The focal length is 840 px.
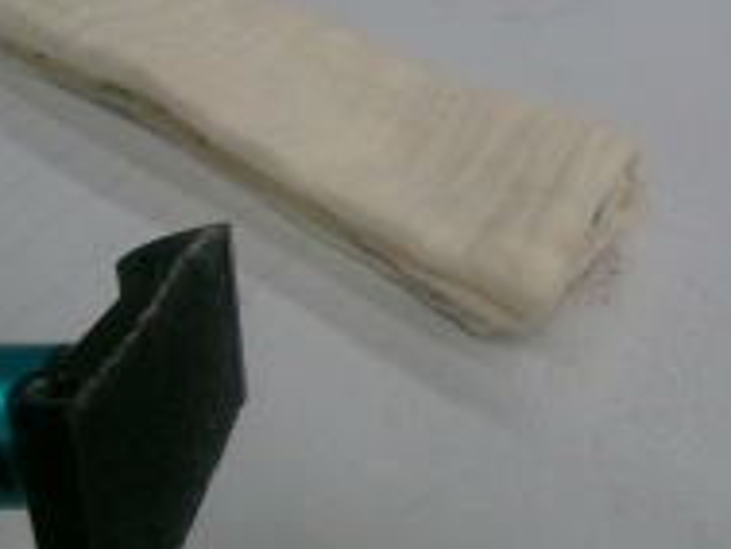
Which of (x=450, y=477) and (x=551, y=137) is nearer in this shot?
(x=450, y=477)

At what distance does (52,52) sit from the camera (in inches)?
10.10

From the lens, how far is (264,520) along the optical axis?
17.2cm

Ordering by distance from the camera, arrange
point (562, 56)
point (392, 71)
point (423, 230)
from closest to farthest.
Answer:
point (423, 230) < point (392, 71) < point (562, 56)

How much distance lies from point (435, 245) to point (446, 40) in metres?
0.126

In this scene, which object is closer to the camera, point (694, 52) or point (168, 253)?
point (168, 253)

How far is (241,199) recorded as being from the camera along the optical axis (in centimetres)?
23.7

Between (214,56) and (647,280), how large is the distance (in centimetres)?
13.8

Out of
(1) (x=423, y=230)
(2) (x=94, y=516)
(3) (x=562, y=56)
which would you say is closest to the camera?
(2) (x=94, y=516)

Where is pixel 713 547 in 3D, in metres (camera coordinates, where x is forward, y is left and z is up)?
(0.165, -0.070, -0.055)

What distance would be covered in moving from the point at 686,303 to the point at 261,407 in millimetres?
109

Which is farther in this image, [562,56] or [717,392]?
[562,56]

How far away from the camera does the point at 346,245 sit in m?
0.220

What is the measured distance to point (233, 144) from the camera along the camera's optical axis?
0.733 feet

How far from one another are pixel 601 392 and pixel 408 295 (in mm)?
53

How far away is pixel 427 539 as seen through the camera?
0.168 metres

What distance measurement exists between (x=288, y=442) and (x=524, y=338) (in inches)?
2.42

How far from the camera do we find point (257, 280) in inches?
8.53

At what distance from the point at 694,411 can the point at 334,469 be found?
0.270 ft

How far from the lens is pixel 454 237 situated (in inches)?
7.68

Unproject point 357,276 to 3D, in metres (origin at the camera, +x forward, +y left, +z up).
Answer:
(0.217, 0.001, 0.000)

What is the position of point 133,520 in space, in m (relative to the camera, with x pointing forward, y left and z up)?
(0.076, 0.020, -0.021)

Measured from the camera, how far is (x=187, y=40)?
0.251m
